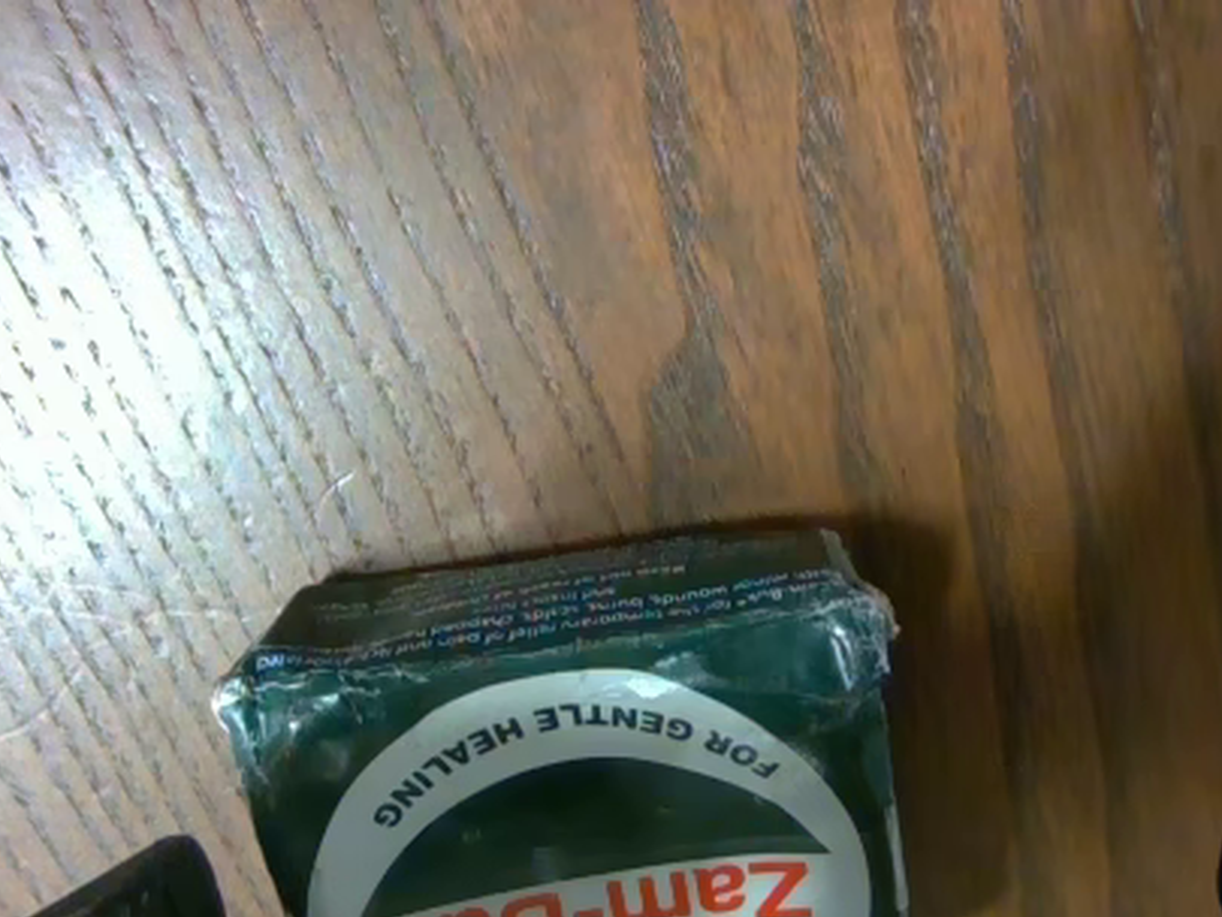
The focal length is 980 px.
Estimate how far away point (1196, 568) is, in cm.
12.1
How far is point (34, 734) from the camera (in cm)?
11.8
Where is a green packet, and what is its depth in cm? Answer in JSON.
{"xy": [562, 740], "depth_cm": 9.5}
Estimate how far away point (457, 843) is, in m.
0.097
